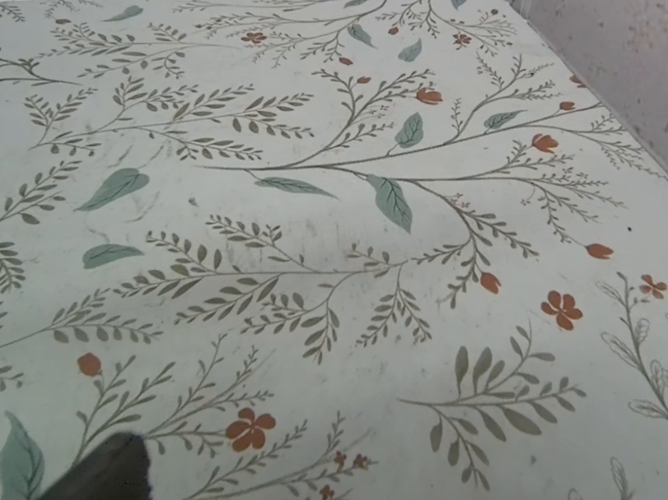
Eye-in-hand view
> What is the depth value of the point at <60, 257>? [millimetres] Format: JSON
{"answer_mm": 254}
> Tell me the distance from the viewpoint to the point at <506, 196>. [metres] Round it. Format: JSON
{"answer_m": 0.27}
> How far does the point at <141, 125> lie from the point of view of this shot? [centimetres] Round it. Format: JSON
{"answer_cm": 31}
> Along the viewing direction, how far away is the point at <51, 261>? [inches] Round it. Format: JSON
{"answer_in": 10}
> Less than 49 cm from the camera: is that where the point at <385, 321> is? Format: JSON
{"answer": true}
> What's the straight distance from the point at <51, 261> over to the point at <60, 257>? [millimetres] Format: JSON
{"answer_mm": 3}
